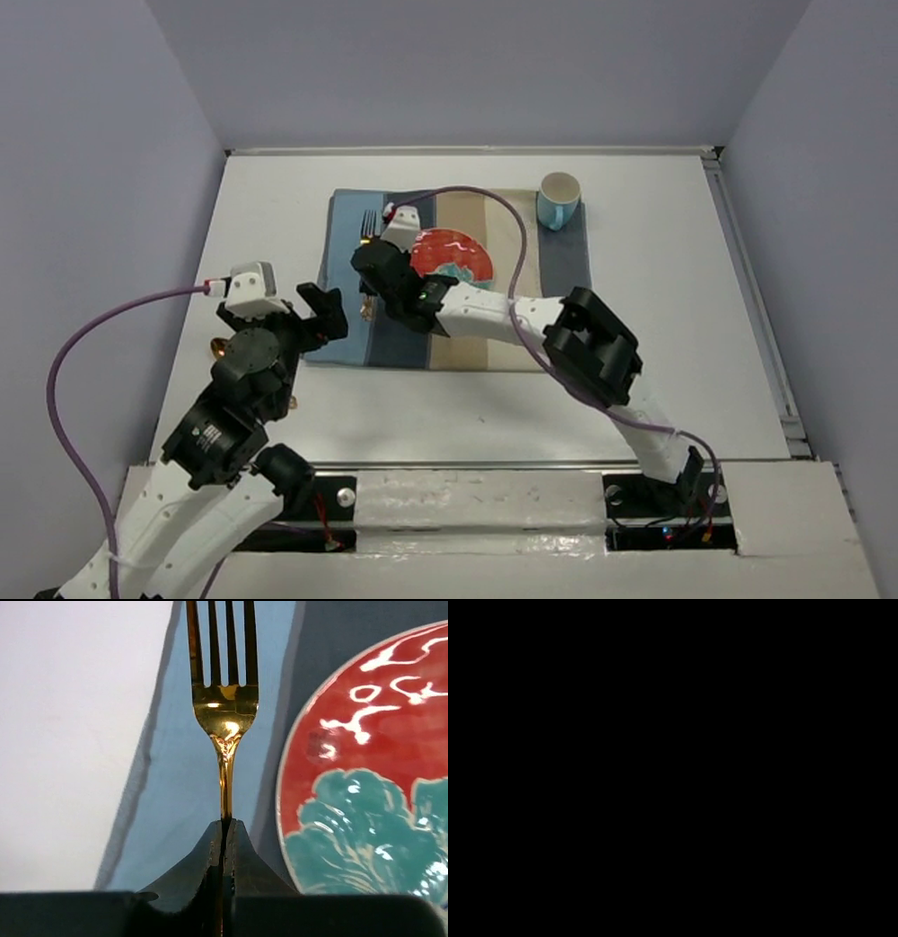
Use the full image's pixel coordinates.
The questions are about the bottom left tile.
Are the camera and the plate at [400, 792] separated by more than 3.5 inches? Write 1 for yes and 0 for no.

1

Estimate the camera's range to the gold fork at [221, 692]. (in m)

That's 0.137 metres.

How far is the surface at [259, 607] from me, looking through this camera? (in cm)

Somewhere near 28.3 centimetres.

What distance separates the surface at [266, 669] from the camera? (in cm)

I'd estimate 26.6 centimetres.

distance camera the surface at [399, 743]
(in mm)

Roughly 215 millimetres.

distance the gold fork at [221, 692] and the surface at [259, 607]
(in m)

approx 0.177 metres

